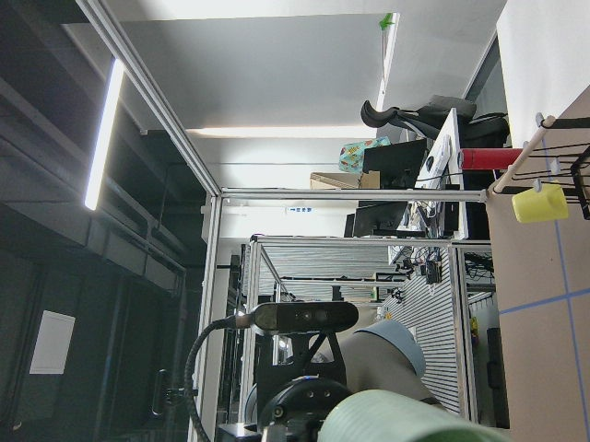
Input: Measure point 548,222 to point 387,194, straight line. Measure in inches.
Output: About 22.0 inches.
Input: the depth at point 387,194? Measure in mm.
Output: About 1496 millimetres.
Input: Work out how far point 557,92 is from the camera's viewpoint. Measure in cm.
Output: About 118.7 centimetres.
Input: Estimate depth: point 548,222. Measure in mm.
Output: About 1025 millimetres.
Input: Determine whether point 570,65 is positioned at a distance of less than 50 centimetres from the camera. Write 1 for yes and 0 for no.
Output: 0
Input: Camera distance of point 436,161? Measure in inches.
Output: About 96.3 inches.
